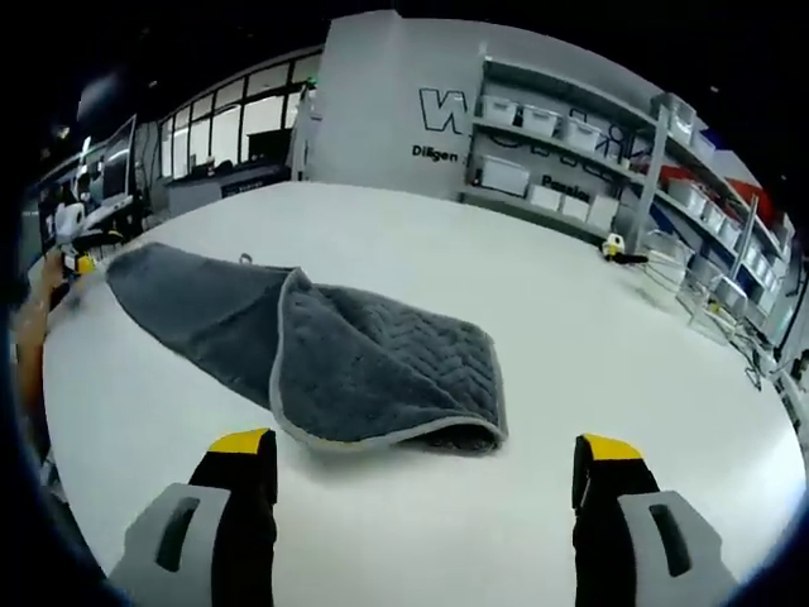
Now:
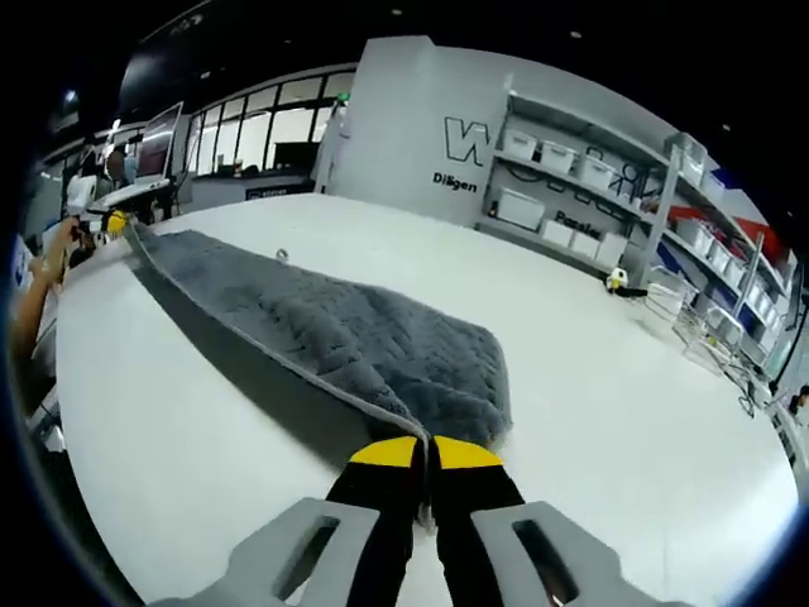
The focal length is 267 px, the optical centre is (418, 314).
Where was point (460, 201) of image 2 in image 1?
[442, 172]
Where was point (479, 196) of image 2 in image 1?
[461, 165]
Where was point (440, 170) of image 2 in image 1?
[419, 142]
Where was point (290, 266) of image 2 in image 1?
[253, 273]
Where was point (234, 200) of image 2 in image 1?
[207, 201]
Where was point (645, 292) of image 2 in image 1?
[644, 259]
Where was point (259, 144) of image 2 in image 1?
[232, 139]
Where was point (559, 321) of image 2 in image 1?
[557, 302]
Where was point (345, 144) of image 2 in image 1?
[318, 127]
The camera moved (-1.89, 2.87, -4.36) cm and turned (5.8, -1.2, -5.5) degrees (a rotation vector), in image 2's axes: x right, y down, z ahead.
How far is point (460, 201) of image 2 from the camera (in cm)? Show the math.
Same point in image 1: (442, 172)
Lens distortion: too large to triangulate
Estimated depth ≈ 248.1 cm
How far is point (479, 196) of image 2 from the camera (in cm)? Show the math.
Same point in image 1: (461, 165)
Lens distortion: too large to triangulate
Estimated depth ≈ 239.7 cm
